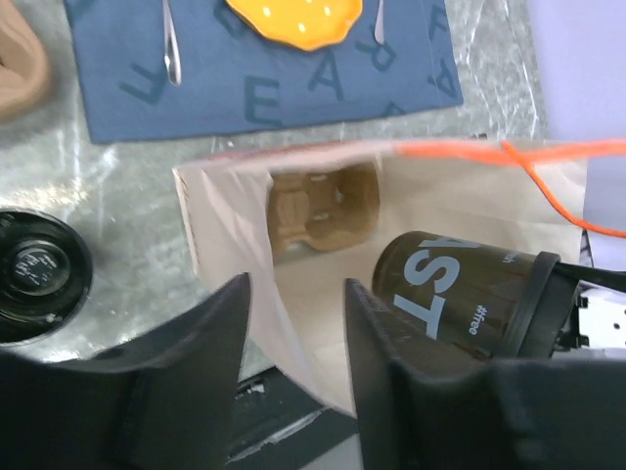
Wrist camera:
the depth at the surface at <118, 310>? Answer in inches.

14.6in

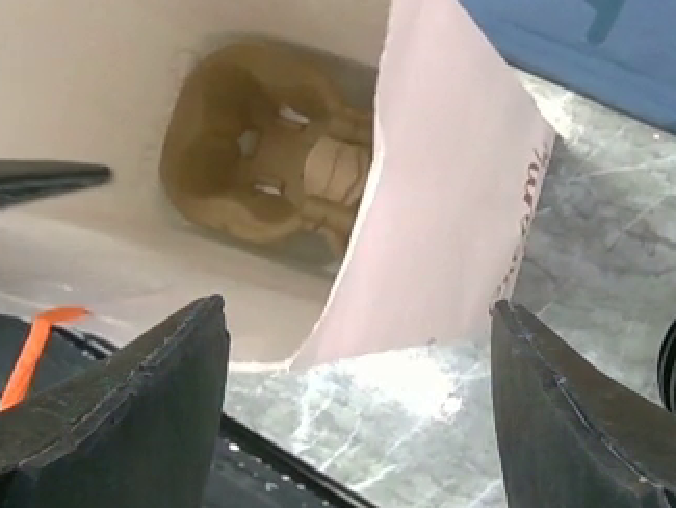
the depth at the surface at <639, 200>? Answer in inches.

16.6in

